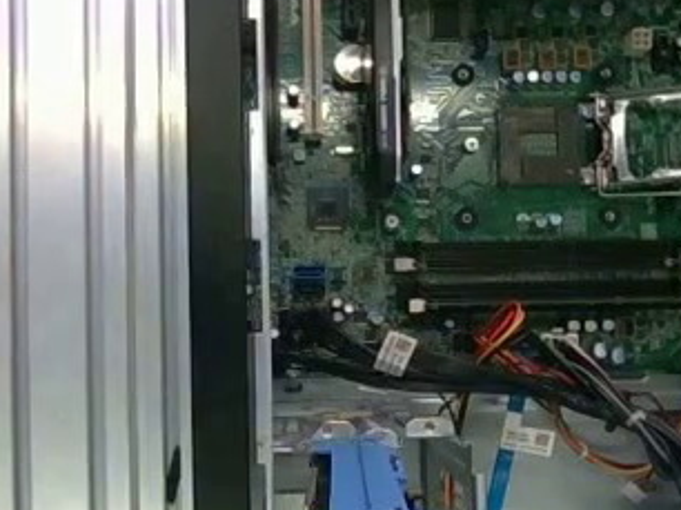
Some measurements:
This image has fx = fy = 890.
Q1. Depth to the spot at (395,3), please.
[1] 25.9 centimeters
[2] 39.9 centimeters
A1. [2]

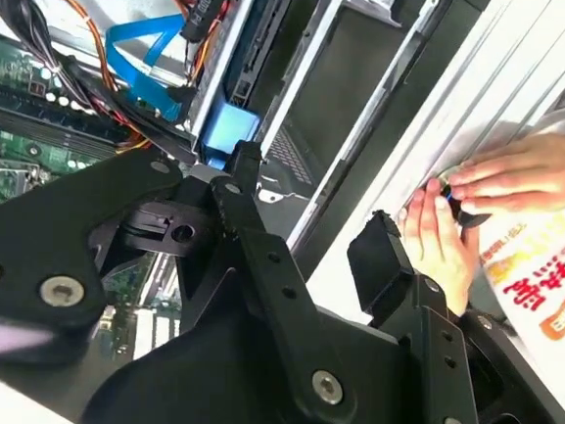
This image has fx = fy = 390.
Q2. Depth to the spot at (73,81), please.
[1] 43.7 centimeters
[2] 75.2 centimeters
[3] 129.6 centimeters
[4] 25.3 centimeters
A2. [4]

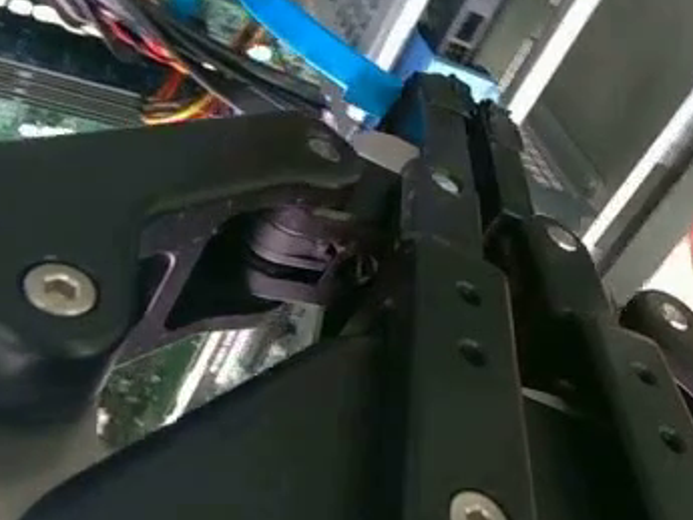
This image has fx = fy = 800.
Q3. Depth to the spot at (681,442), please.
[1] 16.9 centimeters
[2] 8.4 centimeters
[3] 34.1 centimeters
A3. [2]

